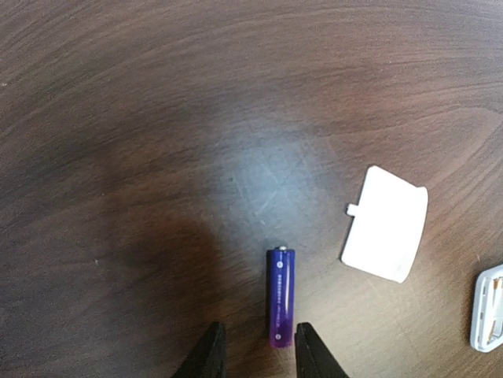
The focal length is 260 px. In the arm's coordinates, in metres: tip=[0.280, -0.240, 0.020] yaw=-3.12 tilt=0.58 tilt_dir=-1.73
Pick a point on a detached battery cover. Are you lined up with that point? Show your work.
Detached battery cover: at (381, 246)
Where the gripper would land: (257, 322)
Offset right in the image: about 0.060 m
Offset up in the image: about 0.033 m
Image right, in the arm's axes = (cos(yaw), sin(yaw)) = (cos(-3.12), sin(-3.12)) = (-1.000, -0.022)
Image up, in the arm's axes = (-sin(yaw), cos(yaw)) = (0.022, -1.000)
Move = offset right * image right + offset up * image up = 0.060 * (-1.000, -0.022) + 0.033 * (0.022, -1.000) = (-0.059, -0.034) m
New position = tip + move = (0.280, -0.240) + (-0.059, -0.034) = (0.221, -0.274) m
Length of the move = sqrt((-0.059)^2 + (-0.034)^2) = 0.068 m
Lined up (within 0.02 m)? 0.068 >= 0.02, so no
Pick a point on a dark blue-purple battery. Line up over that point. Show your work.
Dark blue-purple battery: at (281, 257)
Where the gripper would land: (257, 322)
Offset right in the image: about 0.009 m
Offset up in the image: about 0.030 m
Image right, in the arm's axes = (cos(yaw), sin(yaw)) = (cos(-3.12), sin(-3.12)) = (-1.000, -0.022)
Image up, in the arm's axes = (-sin(yaw), cos(yaw)) = (0.022, -1.000)
Move = offset right * image right + offset up * image up = 0.009 * (-1.000, -0.022) + 0.030 * (0.022, -1.000) = (-0.008, -0.030) m
New position = tip + move = (0.280, -0.240) + (-0.008, -0.030) = (0.272, -0.270) m
Length of the move = sqrt((-0.008)^2 + (-0.030)^2) = 0.031 m
Already lined up (within 0.02 m)? 0.031 >= 0.02, so no
